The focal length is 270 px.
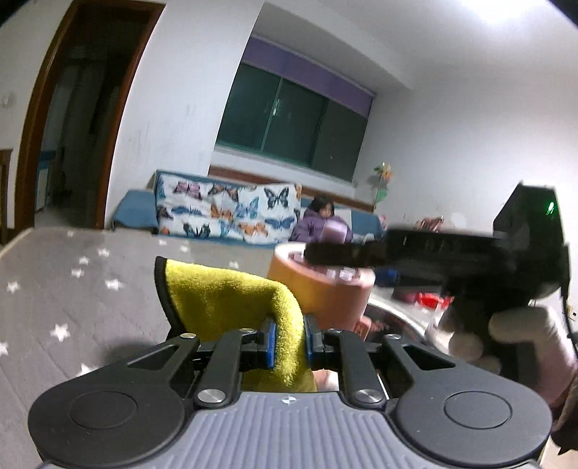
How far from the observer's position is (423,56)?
2.089m

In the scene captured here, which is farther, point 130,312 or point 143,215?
point 143,215

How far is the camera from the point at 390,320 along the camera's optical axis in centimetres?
46.1

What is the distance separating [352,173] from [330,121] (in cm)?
82.3

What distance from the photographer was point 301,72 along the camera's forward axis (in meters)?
2.672

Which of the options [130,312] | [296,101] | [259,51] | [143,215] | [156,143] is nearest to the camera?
[130,312]

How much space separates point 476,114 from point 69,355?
317.2 cm

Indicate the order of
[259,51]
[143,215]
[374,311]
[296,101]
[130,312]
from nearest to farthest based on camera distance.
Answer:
[130,312]
[374,311]
[143,215]
[259,51]
[296,101]

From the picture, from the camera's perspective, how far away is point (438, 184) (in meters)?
2.451

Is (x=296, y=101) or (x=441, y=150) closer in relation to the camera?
(x=441, y=150)

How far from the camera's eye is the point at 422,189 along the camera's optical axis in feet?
8.659

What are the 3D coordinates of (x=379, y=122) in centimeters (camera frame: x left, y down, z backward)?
(-121.0, -179.5, -315.6)

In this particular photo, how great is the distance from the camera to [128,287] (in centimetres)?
32.0

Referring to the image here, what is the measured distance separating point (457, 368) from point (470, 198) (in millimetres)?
2738

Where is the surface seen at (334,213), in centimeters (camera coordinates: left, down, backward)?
(-42.0, -39.8, -246.2)

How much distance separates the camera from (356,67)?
256.3cm

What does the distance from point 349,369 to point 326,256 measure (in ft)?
0.390

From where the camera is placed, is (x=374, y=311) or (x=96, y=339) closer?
(x=96, y=339)

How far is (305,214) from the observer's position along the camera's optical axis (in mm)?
2279

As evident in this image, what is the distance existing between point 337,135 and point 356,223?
139.9 cm

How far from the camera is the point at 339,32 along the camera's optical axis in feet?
6.515

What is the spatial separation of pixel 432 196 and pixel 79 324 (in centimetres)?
298.0

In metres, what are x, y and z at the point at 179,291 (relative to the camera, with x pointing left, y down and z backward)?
(0.063, 0.021, -0.146)
